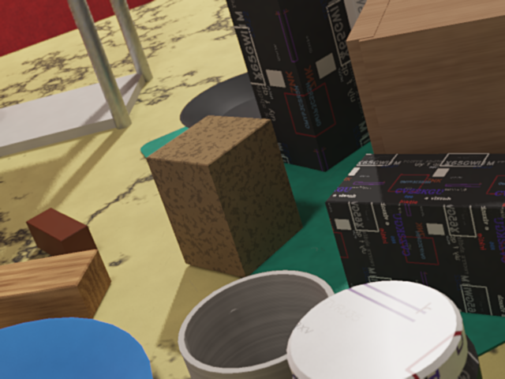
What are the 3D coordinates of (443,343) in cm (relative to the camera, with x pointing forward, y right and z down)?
(30.8, 6.9, 5.5)

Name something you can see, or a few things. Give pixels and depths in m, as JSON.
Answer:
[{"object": "block", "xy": [60, 234], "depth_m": 0.722}, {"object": "box", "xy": [226, 193], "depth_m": 0.601}]

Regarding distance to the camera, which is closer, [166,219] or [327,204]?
[327,204]

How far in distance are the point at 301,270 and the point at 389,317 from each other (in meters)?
0.284

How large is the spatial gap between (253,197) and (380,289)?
0.920 ft

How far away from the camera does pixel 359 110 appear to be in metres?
0.755

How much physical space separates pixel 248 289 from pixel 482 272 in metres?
0.142

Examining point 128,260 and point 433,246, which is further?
point 128,260

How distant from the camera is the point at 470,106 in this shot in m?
0.535

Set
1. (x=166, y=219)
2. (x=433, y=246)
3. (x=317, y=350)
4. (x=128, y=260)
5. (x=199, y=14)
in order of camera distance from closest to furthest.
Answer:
(x=317, y=350) → (x=433, y=246) → (x=128, y=260) → (x=166, y=219) → (x=199, y=14)

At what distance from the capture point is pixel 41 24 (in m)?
3.757

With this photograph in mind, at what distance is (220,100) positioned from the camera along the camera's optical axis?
945 mm

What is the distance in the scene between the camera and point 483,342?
49.2cm

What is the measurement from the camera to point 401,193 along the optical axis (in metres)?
0.512

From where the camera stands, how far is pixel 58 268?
0.655 m

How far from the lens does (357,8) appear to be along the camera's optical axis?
32.77 inches

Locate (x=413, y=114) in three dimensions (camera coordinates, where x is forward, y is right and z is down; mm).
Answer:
(549, 103, -48)

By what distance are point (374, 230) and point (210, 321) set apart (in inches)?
5.13
